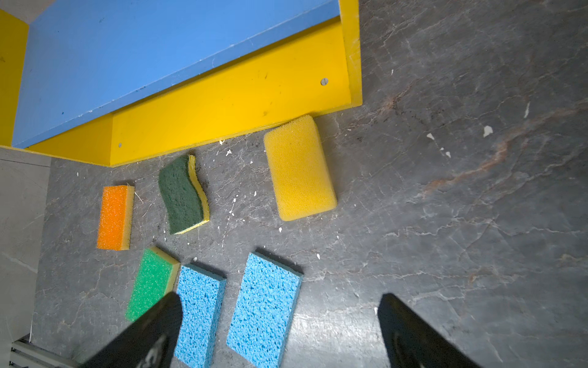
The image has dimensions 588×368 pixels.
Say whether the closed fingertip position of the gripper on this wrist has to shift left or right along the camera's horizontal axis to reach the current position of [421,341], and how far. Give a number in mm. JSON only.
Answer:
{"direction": "right", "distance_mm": 44}

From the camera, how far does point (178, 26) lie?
0.19m

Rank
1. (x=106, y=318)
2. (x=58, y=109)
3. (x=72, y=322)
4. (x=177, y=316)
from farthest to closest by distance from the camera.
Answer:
(x=72, y=322) > (x=106, y=318) > (x=58, y=109) > (x=177, y=316)

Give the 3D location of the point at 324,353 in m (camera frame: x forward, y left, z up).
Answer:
(0.242, -0.049, -0.185)

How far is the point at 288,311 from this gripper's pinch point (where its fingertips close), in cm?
18.0

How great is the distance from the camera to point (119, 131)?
0.43 meters

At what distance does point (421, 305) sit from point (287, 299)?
14.4 cm

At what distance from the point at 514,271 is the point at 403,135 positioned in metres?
0.15

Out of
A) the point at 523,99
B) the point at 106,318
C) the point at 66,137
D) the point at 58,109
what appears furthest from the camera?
the point at 106,318

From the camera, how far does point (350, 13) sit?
0.14 meters

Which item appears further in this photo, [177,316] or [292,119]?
[292,119]

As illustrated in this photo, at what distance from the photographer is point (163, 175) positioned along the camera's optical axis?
35.0 centimetres

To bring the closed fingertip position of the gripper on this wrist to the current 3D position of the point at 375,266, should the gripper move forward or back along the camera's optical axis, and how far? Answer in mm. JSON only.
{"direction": "forward", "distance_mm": 137}

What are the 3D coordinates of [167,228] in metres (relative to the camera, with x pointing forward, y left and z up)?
(0.363, 0.204, -0.073)

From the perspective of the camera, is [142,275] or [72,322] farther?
[72,322]

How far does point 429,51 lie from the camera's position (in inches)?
9.22

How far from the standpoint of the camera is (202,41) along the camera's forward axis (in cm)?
17.4

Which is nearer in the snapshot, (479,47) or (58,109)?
(479,47)

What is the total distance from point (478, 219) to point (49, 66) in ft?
1.82

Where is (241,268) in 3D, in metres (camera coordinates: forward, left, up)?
(0.297, 0.060, -0.113)

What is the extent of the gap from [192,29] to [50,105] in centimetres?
24.8

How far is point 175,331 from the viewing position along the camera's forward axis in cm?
8.9

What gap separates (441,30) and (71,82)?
0.45m

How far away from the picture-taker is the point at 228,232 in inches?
12.31

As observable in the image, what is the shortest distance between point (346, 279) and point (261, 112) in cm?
23.5

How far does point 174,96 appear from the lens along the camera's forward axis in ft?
1.24

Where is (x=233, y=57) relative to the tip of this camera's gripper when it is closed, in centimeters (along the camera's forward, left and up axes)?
(7.4, 4.2, 14.8)
